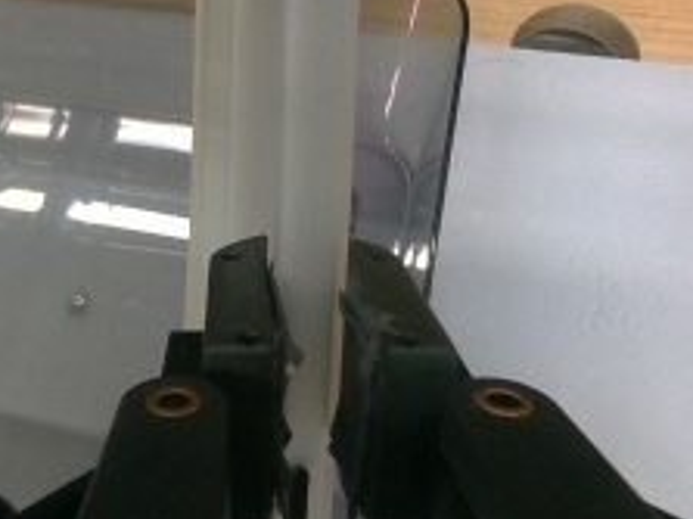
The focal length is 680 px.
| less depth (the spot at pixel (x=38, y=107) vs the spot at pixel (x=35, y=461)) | spot at pixel (x=35, y=461) |
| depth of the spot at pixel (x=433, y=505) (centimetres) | 8.0 |
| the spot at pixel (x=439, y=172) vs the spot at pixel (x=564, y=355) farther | spot at pixel (x=564, y=355) |
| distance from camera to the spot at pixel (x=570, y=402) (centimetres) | 23.3 |
